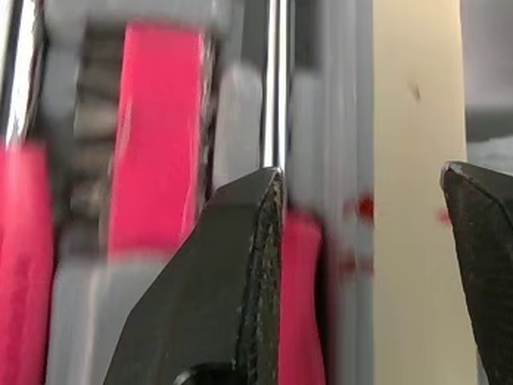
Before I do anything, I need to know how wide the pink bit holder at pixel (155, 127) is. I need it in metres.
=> 0.016 metres.
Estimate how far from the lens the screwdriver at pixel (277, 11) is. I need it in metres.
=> 0.129 metres.
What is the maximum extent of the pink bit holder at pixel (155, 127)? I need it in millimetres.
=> 45 millimetres.
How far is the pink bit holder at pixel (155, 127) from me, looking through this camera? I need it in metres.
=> 0.113 metres.
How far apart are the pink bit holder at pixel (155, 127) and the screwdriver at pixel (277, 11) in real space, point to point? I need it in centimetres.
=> 3.8 centimetres.
